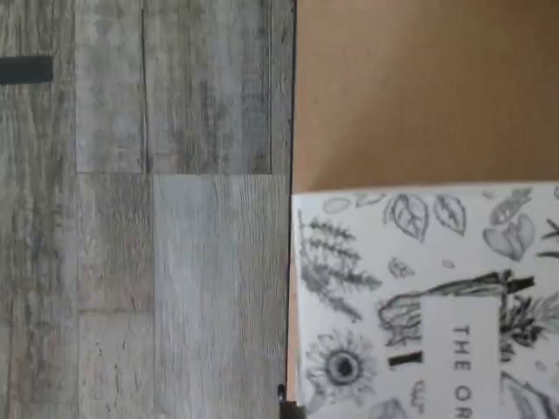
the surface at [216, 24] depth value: 0.36 m
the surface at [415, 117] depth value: 0.28 m
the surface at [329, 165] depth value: 0.29 m
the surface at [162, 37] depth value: 0.36 m
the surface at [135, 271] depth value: 0.37 m
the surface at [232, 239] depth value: 0.37 m
